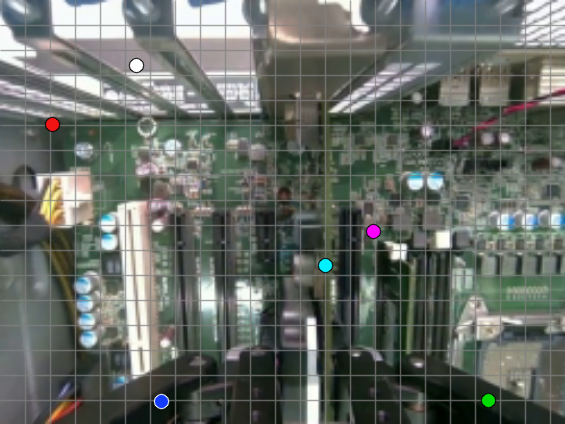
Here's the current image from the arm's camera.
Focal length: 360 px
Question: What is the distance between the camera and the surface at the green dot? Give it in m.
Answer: About 0.081 m.

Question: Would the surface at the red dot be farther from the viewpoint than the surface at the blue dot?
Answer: Yes.

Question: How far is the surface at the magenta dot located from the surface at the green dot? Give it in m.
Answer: About 0.101 m.

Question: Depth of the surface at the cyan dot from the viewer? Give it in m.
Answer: About 0.122 m.

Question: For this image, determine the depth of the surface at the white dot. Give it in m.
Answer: About 0.080 m.

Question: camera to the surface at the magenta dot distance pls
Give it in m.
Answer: About 0.177 m.

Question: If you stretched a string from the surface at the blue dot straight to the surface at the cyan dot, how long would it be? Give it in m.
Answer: About 0.064 m.

